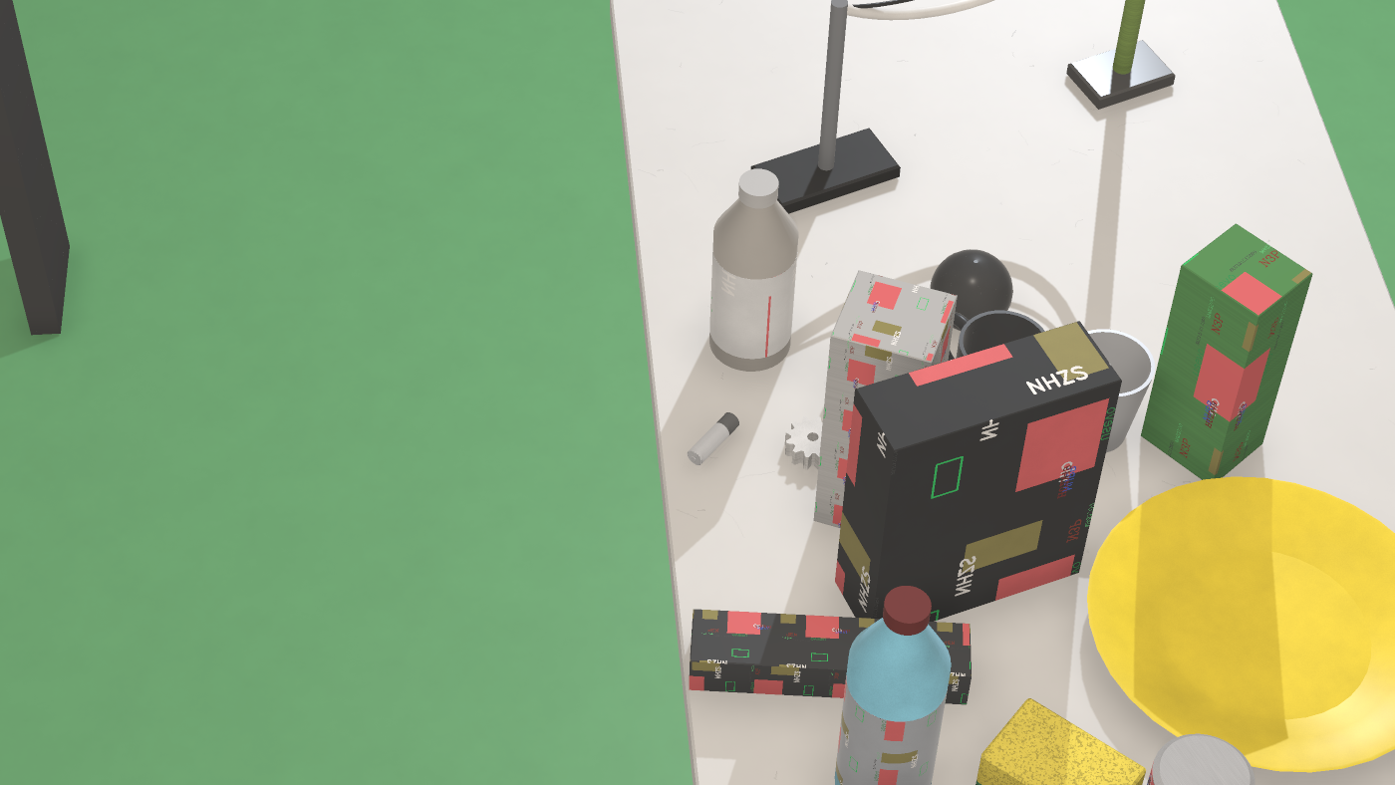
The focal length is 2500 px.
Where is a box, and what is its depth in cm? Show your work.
Position in the image: (1225, 353)
Opposite edges: (1165, 335), (1284, 370)
Size in the image = √((1284 - 1165)² + (370 - 335)²) = 124 px
True size ≈ 9.5 cm
Depth = focal length · true size / size in the image = 2500 · 9.5 / 124 = 191.5 cm
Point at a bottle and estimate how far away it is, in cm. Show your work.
Position in the image: (753, 277)
Opposite edges: (712, 267), (795, 272)
Size in the image = √((795 - 712)² + (272 - 267)²) = 83 px
True size ≈ 6.4 cm
Depth = focal length · true size / size in the image = 2500 · 6.4 / 83 = 192.8 cm
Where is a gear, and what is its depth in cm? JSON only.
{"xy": [804, 442], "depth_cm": 192.4}
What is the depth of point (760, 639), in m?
1.773
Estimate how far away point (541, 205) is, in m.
3.383
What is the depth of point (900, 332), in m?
1.741
